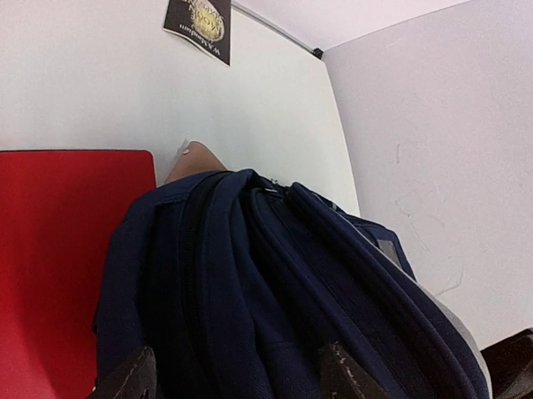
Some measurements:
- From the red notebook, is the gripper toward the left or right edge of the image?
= right
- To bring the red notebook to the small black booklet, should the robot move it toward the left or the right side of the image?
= right
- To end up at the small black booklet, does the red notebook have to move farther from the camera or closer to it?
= farther
